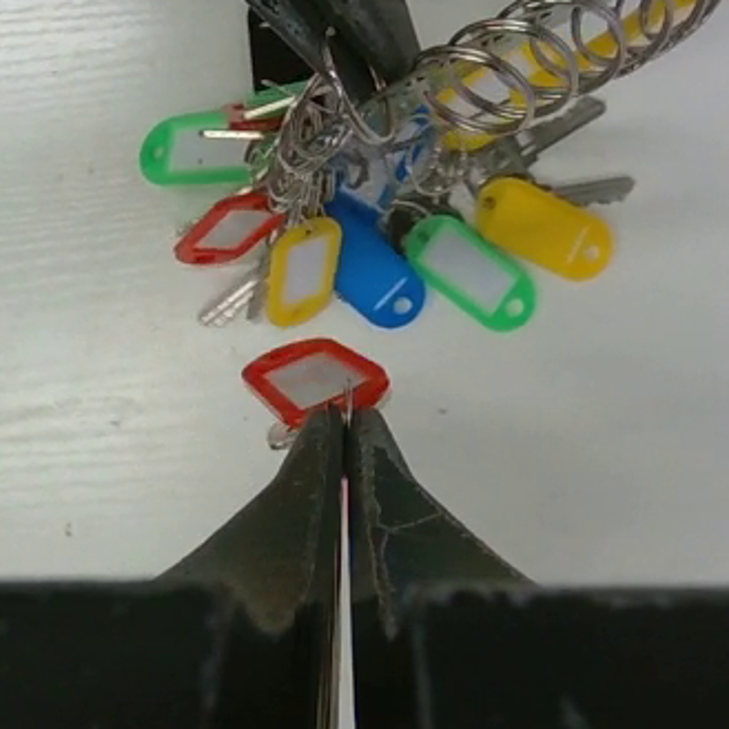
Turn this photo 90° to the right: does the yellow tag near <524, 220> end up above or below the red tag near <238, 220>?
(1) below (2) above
(1)

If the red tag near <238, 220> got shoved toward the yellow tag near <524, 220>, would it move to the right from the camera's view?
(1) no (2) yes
(2)

